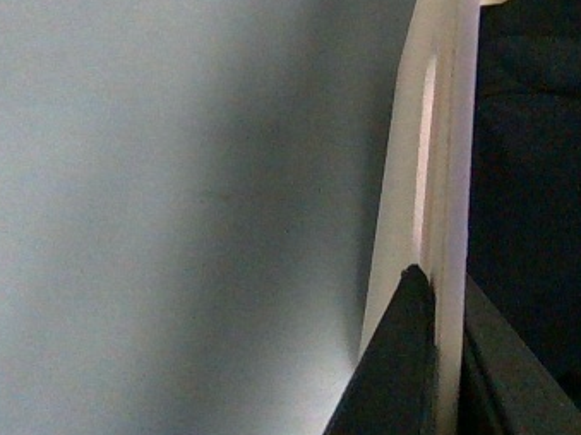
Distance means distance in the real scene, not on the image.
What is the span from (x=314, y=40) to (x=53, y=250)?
6.74 inches

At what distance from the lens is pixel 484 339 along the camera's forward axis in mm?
80

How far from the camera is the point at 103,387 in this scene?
1.161 ft

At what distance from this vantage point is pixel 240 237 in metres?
0.353

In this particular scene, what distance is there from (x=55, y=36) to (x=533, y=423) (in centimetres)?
35.4

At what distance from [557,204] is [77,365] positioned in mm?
242

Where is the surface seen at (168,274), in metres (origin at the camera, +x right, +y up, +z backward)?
(-0.060, -0.028, -0.355)

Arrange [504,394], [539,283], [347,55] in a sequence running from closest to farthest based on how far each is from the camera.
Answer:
[504,394], [539,283], [347,55]

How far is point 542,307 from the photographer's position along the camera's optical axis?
260mm

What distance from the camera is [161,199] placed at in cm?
35.8

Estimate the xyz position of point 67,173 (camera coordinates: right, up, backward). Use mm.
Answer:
(-113, 23, -363)

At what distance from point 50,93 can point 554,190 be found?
0.257m

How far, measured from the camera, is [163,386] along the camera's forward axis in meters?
0.352

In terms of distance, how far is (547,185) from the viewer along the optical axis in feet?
0.881

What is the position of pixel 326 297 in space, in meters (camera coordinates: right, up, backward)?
(0.019, -0.039, -0.347)

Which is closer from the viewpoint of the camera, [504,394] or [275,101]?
[504,394]

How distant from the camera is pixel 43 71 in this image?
367 millimetres

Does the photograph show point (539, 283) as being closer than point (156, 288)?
Yes

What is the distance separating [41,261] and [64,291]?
0.019 m

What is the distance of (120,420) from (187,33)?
0.651 feet

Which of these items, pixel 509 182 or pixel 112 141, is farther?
pixel 112 141

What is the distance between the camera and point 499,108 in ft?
0.896

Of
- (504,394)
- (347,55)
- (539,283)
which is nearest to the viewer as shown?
(504,394)
